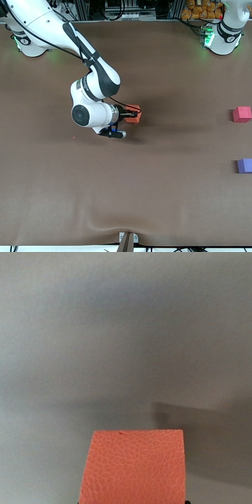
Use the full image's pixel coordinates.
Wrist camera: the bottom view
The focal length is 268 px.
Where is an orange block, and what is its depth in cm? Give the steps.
Location: (132, 478)
Edge pixels: (80, 494), (185, 494)
Span in the image = 185 - 80 = 105 px
Actual span ~ 5.7 cm
Distance from the camera = focal length * actual span / span in the image = 268 * 5.7 / 105 = 14.5 cm
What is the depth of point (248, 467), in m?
0.232
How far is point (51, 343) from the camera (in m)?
0.225
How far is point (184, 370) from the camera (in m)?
0.202
